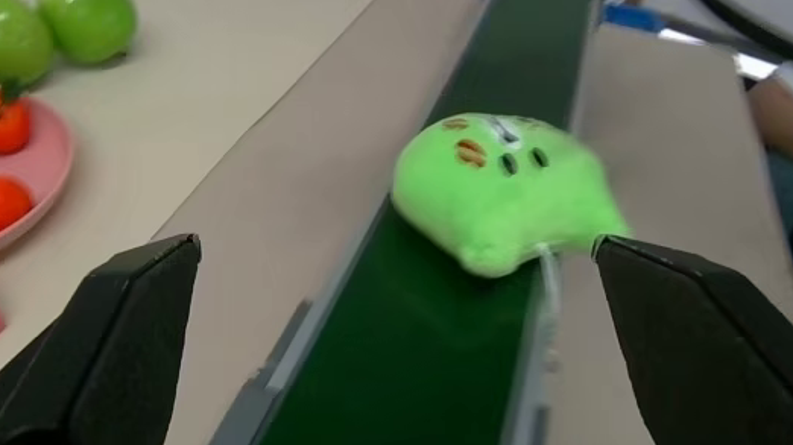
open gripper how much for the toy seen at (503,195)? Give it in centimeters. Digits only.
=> 9.2
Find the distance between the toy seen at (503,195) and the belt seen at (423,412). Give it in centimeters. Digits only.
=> 9.5
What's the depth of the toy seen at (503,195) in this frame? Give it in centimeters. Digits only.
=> 25.2
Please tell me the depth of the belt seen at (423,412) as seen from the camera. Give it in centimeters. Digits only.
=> 22.1
